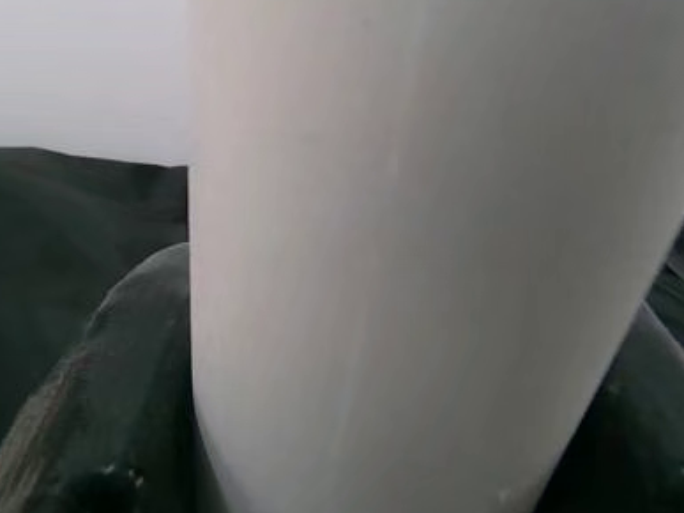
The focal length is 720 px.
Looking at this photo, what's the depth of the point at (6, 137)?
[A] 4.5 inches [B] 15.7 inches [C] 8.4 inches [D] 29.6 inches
B
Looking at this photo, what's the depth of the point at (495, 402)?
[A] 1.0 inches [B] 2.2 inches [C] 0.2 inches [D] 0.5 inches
B
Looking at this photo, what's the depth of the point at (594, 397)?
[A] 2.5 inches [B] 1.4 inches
A
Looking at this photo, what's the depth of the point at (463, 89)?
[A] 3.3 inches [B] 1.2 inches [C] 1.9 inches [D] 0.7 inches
C
